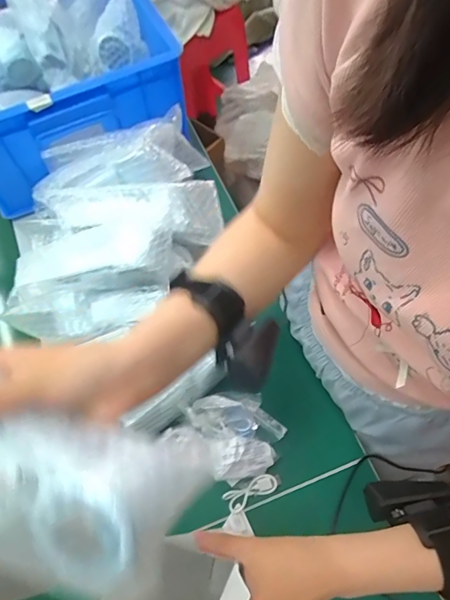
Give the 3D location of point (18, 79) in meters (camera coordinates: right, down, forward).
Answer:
(-0.341, -0.354, 0.723)

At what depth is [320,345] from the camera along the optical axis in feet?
1.406

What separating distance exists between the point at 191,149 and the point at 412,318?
0.460 meters

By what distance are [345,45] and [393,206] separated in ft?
0.250

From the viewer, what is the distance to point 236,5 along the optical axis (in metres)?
1.370

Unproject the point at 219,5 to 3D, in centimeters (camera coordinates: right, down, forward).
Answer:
(-1.6, -84.4, 131.2)

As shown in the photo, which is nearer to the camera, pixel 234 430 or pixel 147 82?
pixel 234 430

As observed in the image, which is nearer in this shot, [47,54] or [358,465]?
[358,465]

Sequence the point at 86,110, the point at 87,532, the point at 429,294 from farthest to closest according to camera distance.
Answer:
1. the point at 86,110
2. the point at 429,294
3. the point at 87,532

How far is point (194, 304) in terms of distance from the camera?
0.973ft

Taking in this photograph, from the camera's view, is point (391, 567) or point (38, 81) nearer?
point (391, 567)

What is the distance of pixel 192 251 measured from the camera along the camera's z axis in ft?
1.900

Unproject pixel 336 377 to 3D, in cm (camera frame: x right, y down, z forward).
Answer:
(11.9, 8.6, 42.4)

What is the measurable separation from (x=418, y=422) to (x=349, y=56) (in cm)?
33.6

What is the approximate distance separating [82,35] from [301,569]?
800mm

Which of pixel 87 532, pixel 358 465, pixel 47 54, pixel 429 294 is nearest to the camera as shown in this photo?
pixel 87 532

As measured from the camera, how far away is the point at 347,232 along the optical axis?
0.258m

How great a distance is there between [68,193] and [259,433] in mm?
366

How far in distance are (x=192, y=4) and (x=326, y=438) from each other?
127.3 cm

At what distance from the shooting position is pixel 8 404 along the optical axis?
0.220 meters

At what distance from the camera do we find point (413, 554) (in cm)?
27.5

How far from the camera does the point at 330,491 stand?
0.446 m

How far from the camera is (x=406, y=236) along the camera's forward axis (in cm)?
21.5
